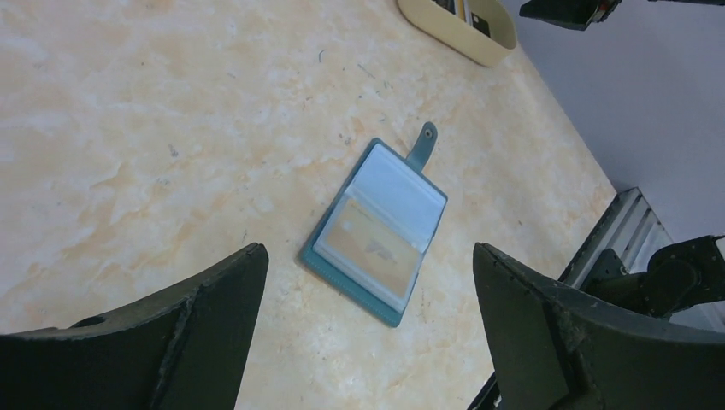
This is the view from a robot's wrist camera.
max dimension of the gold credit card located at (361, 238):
3.4 inches
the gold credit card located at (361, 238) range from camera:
12.5 inches
